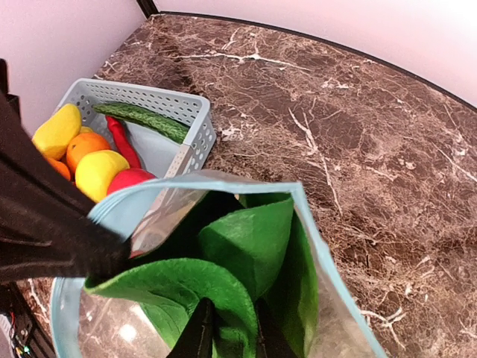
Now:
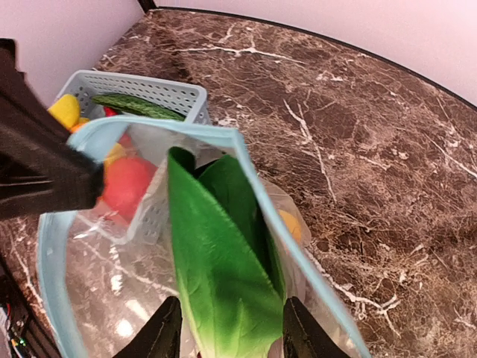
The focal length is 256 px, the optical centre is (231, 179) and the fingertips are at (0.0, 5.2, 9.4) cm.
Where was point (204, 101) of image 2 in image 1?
[207, 111]
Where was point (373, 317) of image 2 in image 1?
[378, 330]
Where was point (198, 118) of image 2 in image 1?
[202, 130]
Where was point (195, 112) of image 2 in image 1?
[199, 123]
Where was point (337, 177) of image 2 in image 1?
[344, 188]
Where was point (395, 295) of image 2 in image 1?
[400, 308]
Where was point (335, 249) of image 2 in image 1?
[340, 262]
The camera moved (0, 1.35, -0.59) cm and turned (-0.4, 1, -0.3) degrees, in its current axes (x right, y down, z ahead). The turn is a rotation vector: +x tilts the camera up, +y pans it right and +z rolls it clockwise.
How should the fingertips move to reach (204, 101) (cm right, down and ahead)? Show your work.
In image 1: (207, 111)
Lens distortion: small
Without the rotation = (207, 111) rotated by (0.4, -1, 0.3) degrees = (203, 109)
Parallax in y = 109 − 101 = 8 px, too small to triangulate
Depth ≈ 29.4 cm
Right of the camera ≈ -3.2 cm
Down from the camera ≈ -9.4 cm
From the fingertips = (right, down, depth) − fingertips = (-3.2, -9.4, 29.4) − (0.0, 5.2, 9.4) = (-3.2, -14.6, 20.0) cm
Between the fingers? no
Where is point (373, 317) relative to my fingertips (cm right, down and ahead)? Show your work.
In image 1: (378, 330)
Lens distortion: too large to triangulate
Depth ≈ 24.2 cm
Right of the camera ≈ 16.9 cm
Down from the camera ≈ 16.4 cm
From the fingertips = (right, down, depth) − fingertips = (16.9, 16.4, 24.2) − (0.0, 5.2, 9.4) = (16.9, 11.2, 14.8) cm
Between the fingers? no
